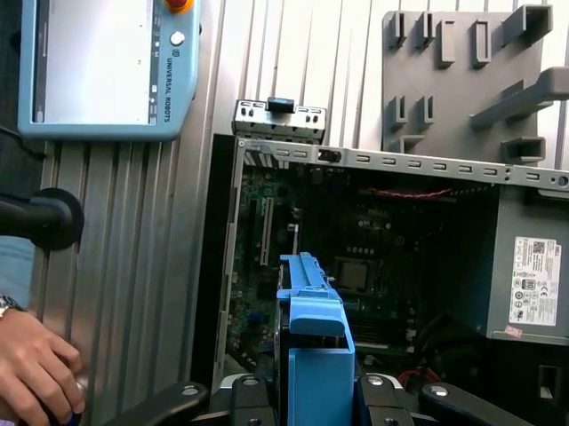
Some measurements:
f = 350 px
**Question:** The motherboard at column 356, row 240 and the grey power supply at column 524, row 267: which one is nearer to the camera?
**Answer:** The grey power supply

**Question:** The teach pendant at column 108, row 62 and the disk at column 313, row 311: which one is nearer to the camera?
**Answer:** The disk

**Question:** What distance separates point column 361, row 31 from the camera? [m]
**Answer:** 0.475 m

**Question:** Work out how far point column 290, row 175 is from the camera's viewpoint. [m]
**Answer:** 0.451 m

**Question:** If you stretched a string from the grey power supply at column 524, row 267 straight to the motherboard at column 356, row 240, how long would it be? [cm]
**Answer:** 18.6 cm

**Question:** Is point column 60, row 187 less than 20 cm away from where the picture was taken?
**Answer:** No

